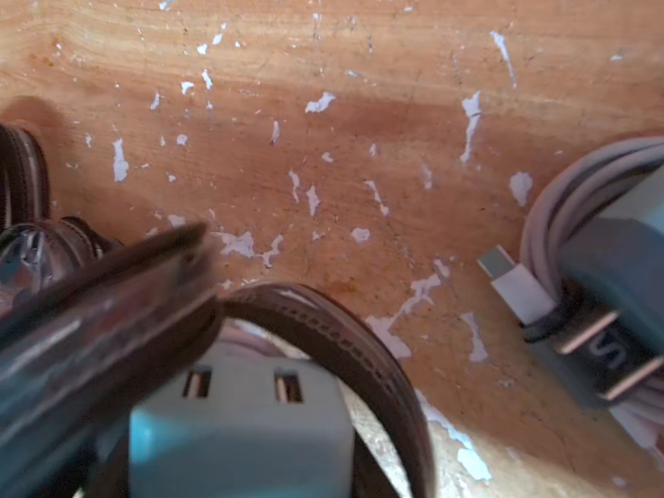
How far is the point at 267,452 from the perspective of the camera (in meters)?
0.073

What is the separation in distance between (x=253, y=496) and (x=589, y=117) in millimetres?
137

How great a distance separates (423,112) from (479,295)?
0.060 m

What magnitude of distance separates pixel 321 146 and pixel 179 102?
72 millimetres

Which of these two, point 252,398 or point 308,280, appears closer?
point 252,398

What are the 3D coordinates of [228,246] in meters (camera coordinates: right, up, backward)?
(-0.045, 0.001, -0.170)

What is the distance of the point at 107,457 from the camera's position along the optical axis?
0.077 m

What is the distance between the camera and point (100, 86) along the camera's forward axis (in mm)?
187

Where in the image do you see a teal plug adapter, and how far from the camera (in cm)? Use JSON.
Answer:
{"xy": [240, 460], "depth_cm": 7.1}

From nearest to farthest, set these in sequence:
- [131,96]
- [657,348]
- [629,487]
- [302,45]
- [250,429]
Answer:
[250,429], [657,348], [629,487], [302,45], [131,96]

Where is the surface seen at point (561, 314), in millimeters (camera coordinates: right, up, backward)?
(58, -15, -126)

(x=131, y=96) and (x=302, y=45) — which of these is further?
(x=131, y=96)

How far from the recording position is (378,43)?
0.156m

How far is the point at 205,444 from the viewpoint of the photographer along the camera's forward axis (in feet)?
0.229

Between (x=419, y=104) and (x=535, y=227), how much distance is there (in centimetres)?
5.3

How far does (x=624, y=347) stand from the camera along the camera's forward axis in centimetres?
12.2

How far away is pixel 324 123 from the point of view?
0.526 feet

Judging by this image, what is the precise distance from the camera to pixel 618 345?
0.122 metres
